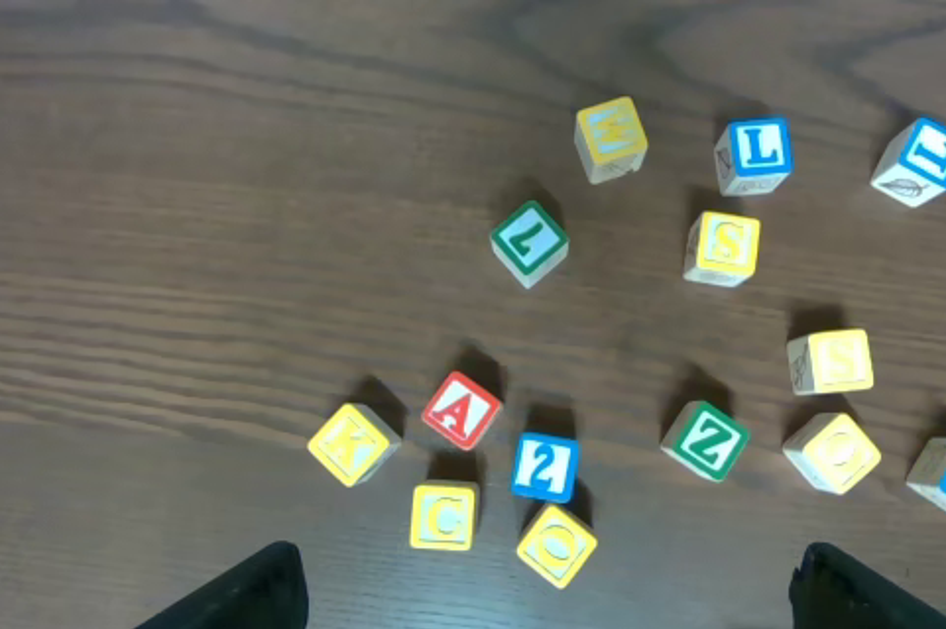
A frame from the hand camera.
Input: In gripper-forward terms, how far away is the green-edged cube located at (528, 238) from the tips? I need it in centimetres. Round it.
Output: For the fingertips to be even with the green-edged cube located at (528, 238), the arm must advance 25 cm.
Input: depth of the yellow-faced cube located at (559, 541)
I need it in centimetres. Round it.
Output: The yellow-faced cube located at (559, 541) lies at roughly 31 cm from the camera.
Input: Would the tool's pointing direction hit within 4.5 cm of the green-edged cube located at (528, 238)? True or false?
Output: True.
